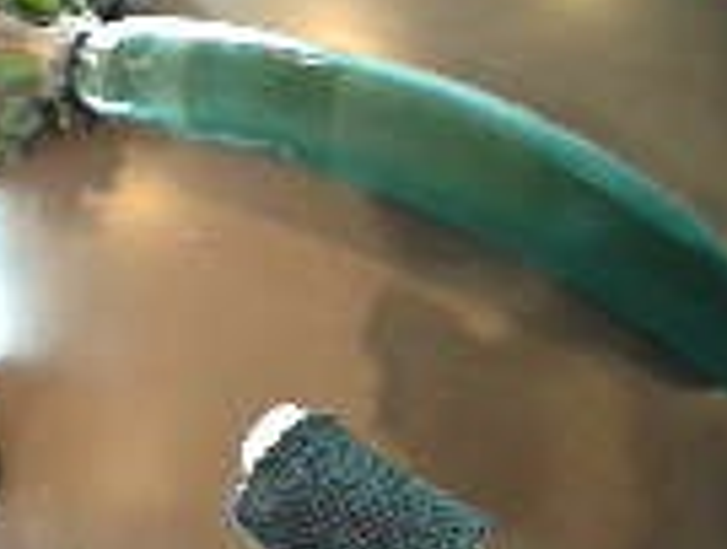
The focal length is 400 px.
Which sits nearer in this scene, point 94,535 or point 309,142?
point 309,142

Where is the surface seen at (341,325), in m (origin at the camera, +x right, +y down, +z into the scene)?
(-0.007, 0.016, 0.130)

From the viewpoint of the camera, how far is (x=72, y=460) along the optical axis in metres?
0.157

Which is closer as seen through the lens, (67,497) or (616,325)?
(616,325)

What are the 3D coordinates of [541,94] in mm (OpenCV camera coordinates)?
(55, -56, 122)

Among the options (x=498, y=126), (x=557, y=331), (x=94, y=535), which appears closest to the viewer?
(x=498, y=126)

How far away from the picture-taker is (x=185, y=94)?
11.3cm

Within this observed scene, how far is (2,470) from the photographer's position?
0.175m

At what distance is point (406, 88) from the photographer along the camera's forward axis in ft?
0.319

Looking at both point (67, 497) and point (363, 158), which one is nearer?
point (363, 158)

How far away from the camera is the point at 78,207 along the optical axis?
0.173 metres

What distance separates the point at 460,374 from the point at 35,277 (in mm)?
216

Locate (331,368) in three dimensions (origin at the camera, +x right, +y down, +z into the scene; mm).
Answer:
(-10, 30, 129)

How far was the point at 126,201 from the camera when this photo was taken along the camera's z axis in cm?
16.4

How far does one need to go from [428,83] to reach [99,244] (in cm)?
15.3

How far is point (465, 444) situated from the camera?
0.378ft

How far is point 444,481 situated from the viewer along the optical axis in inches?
4.53

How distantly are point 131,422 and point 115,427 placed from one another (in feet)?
0.039

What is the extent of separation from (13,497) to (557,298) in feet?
1.018

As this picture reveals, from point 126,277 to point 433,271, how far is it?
12.5 centimetres

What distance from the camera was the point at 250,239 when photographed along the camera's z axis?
5.66 inches

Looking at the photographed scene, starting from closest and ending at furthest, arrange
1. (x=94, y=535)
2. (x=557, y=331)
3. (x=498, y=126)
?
1. (x=498, y=126)
2. (x=557, y=331)
3. (x=94, y=535)

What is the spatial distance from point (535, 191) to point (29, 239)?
239 millimetres
